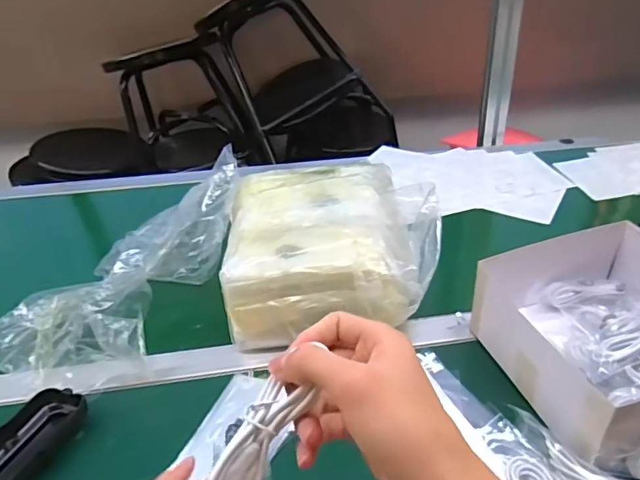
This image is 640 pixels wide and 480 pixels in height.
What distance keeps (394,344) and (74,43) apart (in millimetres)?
2390

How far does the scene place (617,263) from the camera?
573mm

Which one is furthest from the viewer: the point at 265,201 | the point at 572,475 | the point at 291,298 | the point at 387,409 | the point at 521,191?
the point at 521,191

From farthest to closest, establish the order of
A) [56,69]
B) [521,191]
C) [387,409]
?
[56,69] → [521,191] → [387,409]

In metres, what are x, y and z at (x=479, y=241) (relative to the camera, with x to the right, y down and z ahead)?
(0.257, 0.003, 0.799)

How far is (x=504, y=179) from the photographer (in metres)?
0.832

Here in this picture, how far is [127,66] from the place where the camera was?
1491mm

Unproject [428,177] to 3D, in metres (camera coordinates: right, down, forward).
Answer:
(0.184, -0.103, 0.851)

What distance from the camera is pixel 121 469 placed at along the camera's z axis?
0.532 meters

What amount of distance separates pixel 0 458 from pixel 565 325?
0.551m

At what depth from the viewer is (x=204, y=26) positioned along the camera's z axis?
1.450m

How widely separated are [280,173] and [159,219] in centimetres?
19.9

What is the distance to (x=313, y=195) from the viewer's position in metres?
0.598

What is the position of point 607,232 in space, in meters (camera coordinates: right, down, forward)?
(0.338, -0.010, 0.565)

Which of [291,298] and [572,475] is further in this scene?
[291,298]

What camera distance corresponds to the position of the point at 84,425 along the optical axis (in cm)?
52.0

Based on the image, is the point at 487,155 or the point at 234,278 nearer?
the point at 234,278

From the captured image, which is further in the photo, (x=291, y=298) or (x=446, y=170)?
(x=446, y=170)

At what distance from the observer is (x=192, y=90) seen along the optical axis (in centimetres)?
187.7

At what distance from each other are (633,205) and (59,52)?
7.422 ft

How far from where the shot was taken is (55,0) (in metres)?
2.182

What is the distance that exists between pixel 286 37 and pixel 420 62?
1.341 ft

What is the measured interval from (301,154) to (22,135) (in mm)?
1458
